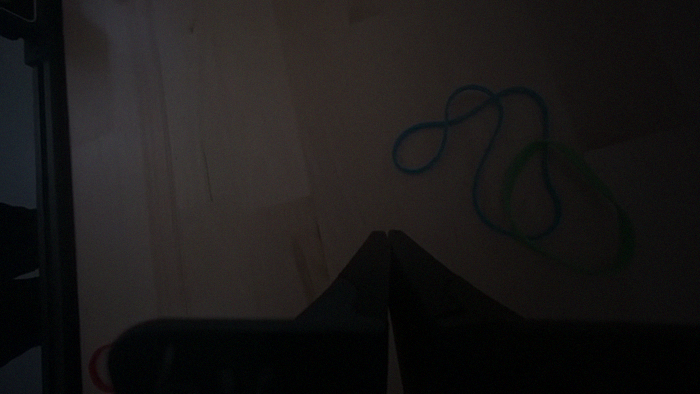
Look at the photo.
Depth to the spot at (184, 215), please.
23.3 centimeters

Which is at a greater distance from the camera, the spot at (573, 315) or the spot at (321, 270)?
the spot at (321, 270)

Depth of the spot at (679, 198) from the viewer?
15.9 centimeters

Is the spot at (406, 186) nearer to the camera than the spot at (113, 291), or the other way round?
the spot at (406, 186)

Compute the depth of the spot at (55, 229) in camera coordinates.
26.1 centimeters

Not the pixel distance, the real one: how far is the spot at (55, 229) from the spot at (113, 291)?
7.3 centimeters

